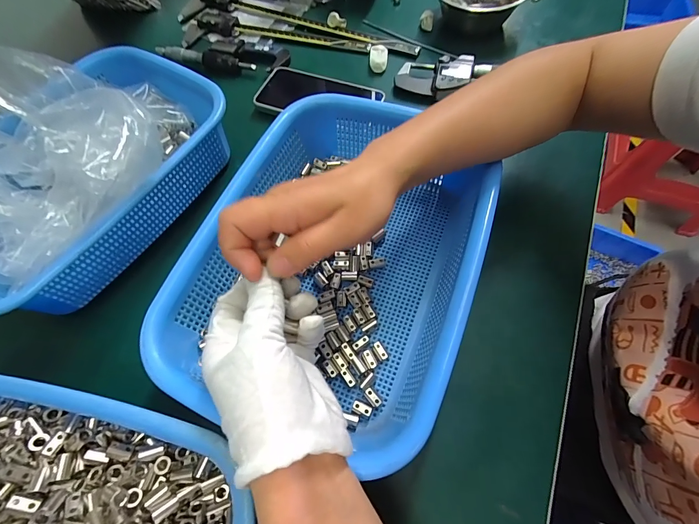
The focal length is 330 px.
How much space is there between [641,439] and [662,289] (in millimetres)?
97

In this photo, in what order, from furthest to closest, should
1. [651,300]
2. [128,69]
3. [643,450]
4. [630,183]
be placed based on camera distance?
[630,183] → [128,69] → [651,300] → [643,450]

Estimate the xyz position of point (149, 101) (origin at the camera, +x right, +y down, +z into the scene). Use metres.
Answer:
(-0.228, -0.184, 0.374)

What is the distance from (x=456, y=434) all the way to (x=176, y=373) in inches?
8.08

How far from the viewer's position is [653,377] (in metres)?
0.21

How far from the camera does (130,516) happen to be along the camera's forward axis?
19.2 cm

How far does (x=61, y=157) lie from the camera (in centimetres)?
27.4

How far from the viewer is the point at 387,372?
0.873 feet

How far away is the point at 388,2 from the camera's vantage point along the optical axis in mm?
511

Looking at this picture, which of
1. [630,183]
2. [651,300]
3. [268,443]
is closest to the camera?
[268,443]

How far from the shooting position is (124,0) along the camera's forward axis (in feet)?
1.74

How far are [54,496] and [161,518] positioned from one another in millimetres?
66

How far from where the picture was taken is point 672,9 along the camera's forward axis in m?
1.44

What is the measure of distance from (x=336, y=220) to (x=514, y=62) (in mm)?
192

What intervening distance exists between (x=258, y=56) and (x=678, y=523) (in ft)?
1.93

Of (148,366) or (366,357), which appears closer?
(148,366)

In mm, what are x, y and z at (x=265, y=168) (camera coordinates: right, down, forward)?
(-76, -85, 296)

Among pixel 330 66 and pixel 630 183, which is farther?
pixel 630 183

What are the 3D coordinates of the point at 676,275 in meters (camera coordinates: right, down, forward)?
(0.211, 0.009, 0.211)

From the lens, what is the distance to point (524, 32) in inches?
18.04

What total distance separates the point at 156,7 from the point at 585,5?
677 mm

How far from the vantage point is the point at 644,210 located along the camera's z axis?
1221mm
